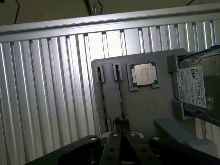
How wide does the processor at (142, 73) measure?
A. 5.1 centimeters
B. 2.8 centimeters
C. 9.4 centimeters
A. 5.1 centimeters
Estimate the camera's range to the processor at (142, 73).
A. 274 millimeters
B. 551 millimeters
A. 274 millimeters
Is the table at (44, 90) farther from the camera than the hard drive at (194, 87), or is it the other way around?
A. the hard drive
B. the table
B. the table
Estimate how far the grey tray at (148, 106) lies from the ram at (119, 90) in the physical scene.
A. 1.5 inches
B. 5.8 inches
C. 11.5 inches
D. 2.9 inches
D. 2.9 inches
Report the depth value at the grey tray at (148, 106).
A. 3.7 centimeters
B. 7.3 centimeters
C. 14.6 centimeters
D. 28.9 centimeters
D. 28.9 centimeters
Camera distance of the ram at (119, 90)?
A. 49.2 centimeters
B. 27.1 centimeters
B. 27.1 centimeters
